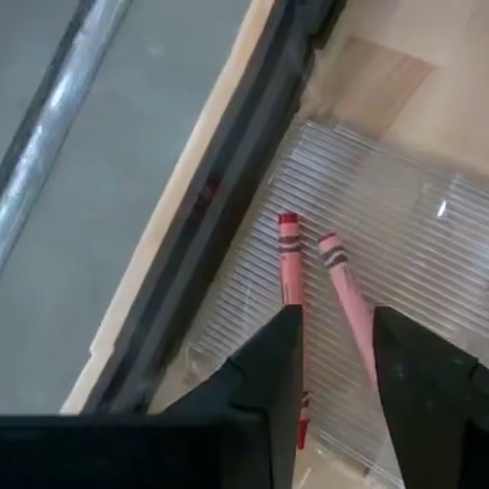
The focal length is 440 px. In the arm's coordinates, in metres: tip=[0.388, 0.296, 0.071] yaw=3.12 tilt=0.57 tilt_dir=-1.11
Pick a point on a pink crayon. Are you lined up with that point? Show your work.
Pink crayon: at (340, 294)
Going straight down, the gripper lands at: (376, 322)
Offset right in the image ≈ -0.014 m
Offset up in the image ≈ 0.012 m
Image right, in the arm's axes = (cos(yaw), sin(yaw)) = (cos(3.12), sin(3.12)) = (-1.000, 0.022)
Image up, in the arm's axes = (-sin(yaw), cos(yaw)) = (-0.022, -1.000)
Move = offset right × image right + offset up × image up = -0.014 × (-1.000, 0.022) + 0.012 × (-0.022, -1.000) = (0.014, -0.012) m
New position = tip + move = (0.388, 0.296) + (0.014, -0.012) = (0.402, 0.284) m
Distance to move = √(0.014² + (-0.012)²) = 0.018 m
Lined up (within 0.02 m)? 0.018 < 0.02, so yes
